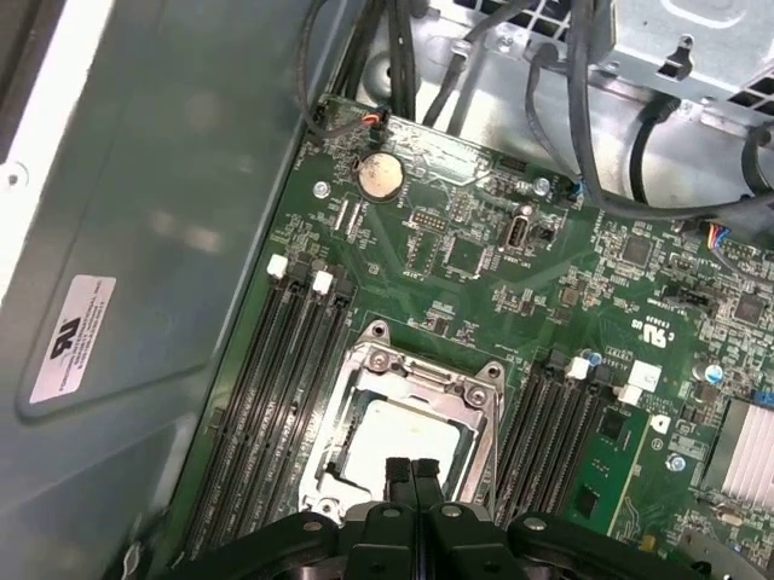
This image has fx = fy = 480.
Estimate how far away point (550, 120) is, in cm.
23.4
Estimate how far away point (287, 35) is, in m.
0.170
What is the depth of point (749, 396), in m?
0.219
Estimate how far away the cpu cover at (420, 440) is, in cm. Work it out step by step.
Real size ~ 8.0 cm
Edge pixels: (327, 410), (496, 466)
Apparent size = sqrt((496 - 327)**2 + (466 - 410)**2) = 178 px
Distance from the camera = focal length * real size / apparent size = 480 * 8.0 / 178 = 21.6 cm
